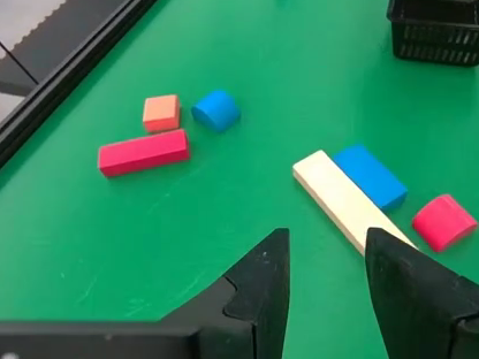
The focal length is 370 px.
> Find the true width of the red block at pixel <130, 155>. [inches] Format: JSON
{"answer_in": 1.0}
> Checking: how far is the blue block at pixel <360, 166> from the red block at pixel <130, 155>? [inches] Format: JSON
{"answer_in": 7.7}
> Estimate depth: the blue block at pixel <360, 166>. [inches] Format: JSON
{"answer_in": 11.7}
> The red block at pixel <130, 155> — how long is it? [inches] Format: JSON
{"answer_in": 3.0}
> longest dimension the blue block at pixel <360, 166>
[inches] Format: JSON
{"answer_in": 2.5}
